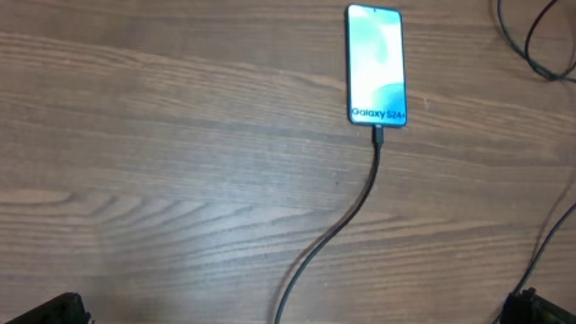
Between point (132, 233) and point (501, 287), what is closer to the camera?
point (132, 233)

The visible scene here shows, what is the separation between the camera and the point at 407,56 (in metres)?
0.54

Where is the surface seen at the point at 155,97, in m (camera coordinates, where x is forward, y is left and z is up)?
(0.449, 0.143, 0.070)

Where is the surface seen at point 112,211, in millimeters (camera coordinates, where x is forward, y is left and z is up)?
(414, 177, -50)

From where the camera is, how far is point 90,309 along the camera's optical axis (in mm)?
392

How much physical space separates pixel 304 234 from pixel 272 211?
0.04 m

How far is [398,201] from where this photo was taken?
19.48 inches

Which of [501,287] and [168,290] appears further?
[501,287]

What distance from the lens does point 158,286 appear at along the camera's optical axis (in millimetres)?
410

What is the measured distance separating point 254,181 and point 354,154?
124 mm

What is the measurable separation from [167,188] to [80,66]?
158mm

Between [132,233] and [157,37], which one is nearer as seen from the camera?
[132,233]

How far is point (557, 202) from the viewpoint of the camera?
1.814 ft

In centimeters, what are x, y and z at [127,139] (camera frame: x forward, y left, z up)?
(43.2, 16.8, 2.4)

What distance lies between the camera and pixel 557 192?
1.826ft

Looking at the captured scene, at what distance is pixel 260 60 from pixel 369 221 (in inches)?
8.97

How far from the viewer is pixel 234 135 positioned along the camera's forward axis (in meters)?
0.46

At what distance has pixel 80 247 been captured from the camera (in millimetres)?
401

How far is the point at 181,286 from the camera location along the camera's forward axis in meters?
0.42

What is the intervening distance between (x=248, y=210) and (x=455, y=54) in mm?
353

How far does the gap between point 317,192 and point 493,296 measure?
25.7cm

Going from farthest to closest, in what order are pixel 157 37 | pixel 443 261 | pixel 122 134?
pixel 443 261, pixel 157 37, pixel 122 134

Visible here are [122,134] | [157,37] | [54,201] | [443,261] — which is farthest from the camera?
[443,261]
